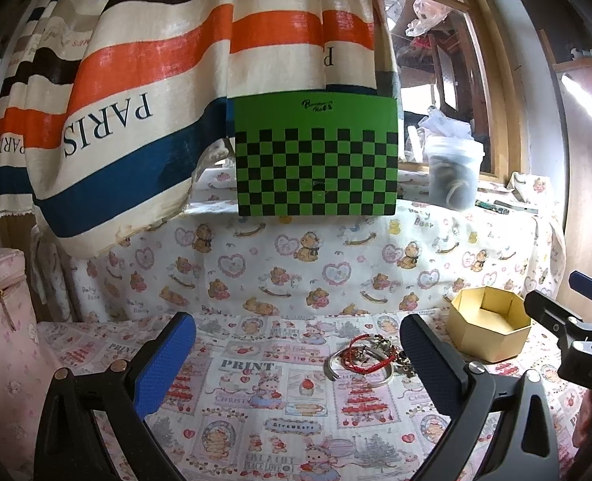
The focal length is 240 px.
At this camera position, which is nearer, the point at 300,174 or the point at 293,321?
the point at 300,174

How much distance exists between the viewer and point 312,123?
22.2 centimetres

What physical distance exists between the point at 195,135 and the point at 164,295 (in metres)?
0.227

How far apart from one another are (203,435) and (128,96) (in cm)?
35.3

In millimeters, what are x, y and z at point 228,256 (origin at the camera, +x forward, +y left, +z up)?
(291, 84, -20)

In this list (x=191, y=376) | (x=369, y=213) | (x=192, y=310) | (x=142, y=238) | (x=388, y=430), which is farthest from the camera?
(x=192, y=310)

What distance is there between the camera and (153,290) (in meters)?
0.305

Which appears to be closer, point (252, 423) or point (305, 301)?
point (252, 423)

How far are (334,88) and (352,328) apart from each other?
1.128 ft

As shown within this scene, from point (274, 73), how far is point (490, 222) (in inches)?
15.02

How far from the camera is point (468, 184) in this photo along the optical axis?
272 millimetres

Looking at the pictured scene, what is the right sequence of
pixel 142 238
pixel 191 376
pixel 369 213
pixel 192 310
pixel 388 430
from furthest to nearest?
pixel 192 310 → pixel 142 238 → pixel 369 213 → pixel 191 376 → pixel 388 430

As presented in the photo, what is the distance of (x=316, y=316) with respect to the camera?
0.306m

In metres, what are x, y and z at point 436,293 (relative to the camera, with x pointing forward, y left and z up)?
(0.302, -0.204, -0.076)

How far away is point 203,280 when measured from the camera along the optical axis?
302mm

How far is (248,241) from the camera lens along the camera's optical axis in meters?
0.285

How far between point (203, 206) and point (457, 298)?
1.222ft

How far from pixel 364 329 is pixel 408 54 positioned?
5.204 ft

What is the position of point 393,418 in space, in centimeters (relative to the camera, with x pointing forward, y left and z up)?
(14.8, -8.1, -14.7)

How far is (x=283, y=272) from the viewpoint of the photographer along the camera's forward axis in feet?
0.970

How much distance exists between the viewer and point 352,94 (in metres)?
0.210

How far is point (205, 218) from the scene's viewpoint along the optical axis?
28.0cm

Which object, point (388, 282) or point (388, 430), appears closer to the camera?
point (388, 430)
